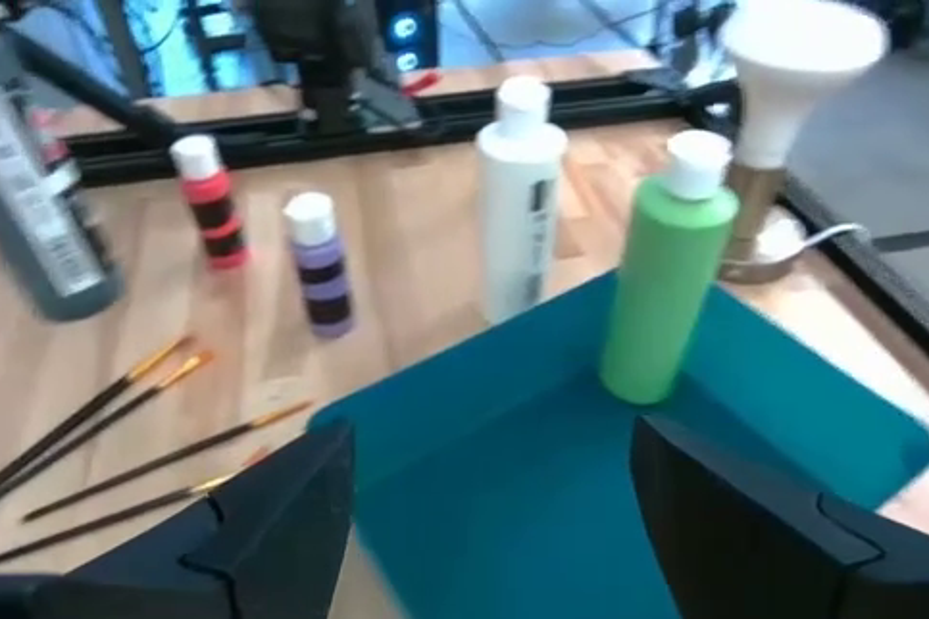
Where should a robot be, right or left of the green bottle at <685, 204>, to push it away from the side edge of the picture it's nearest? right
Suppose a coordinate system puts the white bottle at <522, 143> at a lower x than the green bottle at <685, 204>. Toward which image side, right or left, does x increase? right
